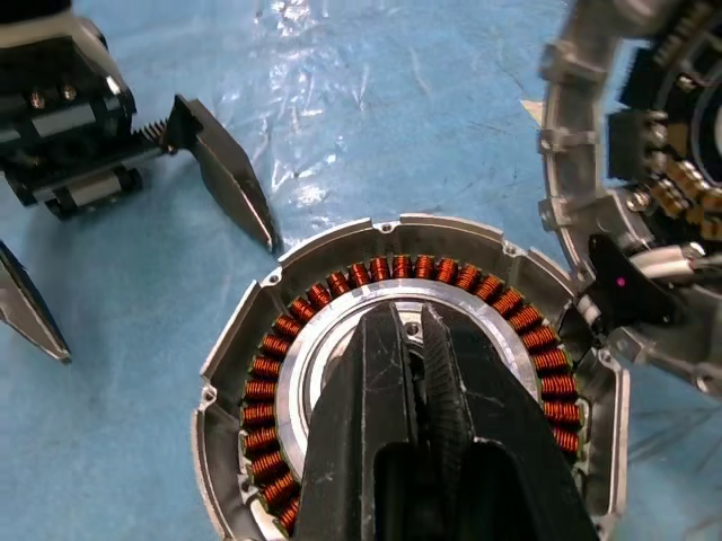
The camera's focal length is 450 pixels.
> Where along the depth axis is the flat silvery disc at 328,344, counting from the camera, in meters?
Estimated at 0.111 meters.
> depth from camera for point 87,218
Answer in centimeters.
Somewhere near 19.7 centimeters.
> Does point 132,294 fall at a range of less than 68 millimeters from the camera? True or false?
false
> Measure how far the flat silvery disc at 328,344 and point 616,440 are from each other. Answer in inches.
My estimate is 2.6 inches.
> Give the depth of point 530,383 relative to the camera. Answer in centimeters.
Looks like 10.1 centimeters.
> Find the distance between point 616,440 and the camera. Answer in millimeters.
It's roughly 89 millimeters from the lens.
